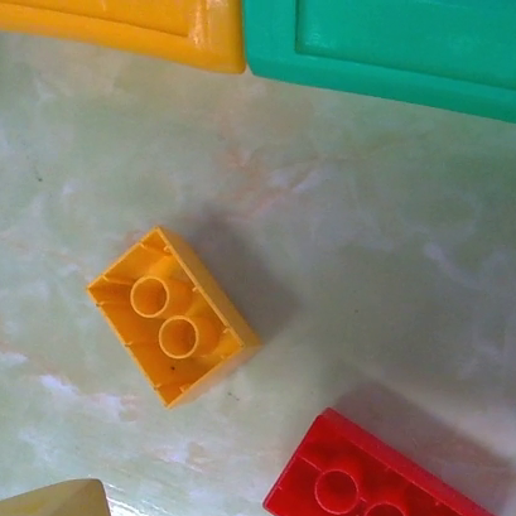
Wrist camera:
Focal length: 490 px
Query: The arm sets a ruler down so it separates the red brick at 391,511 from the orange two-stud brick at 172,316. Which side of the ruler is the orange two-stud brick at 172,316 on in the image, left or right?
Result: left
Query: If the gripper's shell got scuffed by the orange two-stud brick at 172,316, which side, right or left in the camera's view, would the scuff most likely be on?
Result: left
